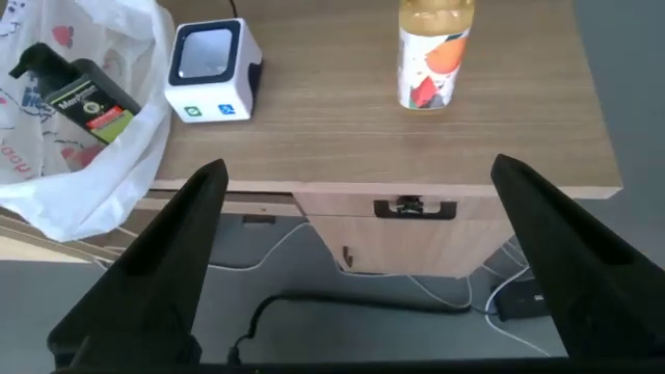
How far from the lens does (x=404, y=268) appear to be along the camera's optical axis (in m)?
0.89

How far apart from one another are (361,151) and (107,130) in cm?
32.3

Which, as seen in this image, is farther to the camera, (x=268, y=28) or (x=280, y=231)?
(x=280, y=231)

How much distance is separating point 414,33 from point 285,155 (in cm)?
19.5

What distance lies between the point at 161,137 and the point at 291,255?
71.9 centimetres

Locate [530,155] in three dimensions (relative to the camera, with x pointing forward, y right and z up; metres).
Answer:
(0.362, 0.213, 0.032)

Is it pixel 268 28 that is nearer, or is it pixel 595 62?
pixel 268 28

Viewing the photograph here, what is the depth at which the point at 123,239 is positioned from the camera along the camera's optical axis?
109.6cm

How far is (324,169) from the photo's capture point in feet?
1.28

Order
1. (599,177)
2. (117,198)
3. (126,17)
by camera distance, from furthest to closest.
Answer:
(126,17), (117,198), (599,177)

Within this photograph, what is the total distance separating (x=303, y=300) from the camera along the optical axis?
1.02 metres

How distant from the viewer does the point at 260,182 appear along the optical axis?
1.307ft

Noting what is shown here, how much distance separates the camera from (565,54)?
0.41 metres

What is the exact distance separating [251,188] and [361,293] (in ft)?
2.28

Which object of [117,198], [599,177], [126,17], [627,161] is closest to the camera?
[599,177]

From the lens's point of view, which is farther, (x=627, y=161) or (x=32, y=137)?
(x=627, y=161)

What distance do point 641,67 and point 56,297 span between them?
86.41 inches

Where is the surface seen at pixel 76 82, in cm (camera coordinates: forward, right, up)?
(37.2, -27.9, 11.2)

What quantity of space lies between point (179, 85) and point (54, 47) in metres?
0.23

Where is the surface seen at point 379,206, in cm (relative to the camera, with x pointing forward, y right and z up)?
(45.2, 6.5, -2.8)

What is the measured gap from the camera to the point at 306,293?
1.02 m

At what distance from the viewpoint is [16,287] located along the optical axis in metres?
1.22

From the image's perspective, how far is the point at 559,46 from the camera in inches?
16.38
